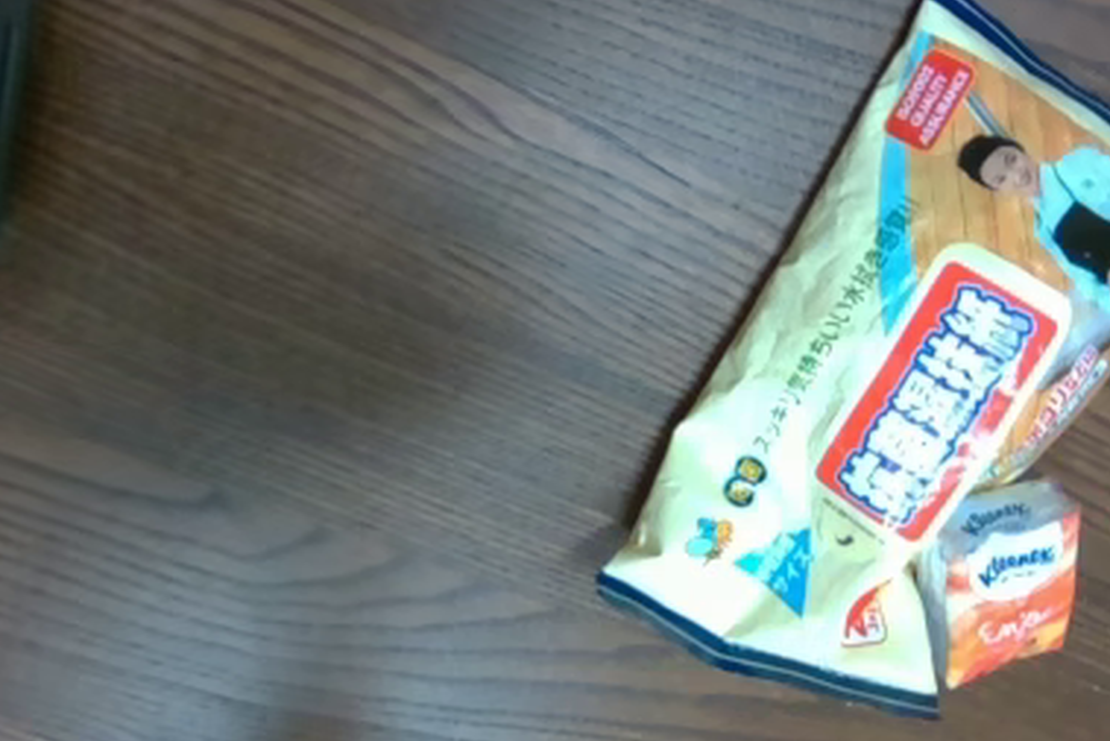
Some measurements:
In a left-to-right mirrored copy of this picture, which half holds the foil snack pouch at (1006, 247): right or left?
left

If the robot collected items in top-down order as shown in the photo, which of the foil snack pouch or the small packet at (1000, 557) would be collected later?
the small packet

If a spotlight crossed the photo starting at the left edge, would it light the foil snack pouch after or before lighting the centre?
after

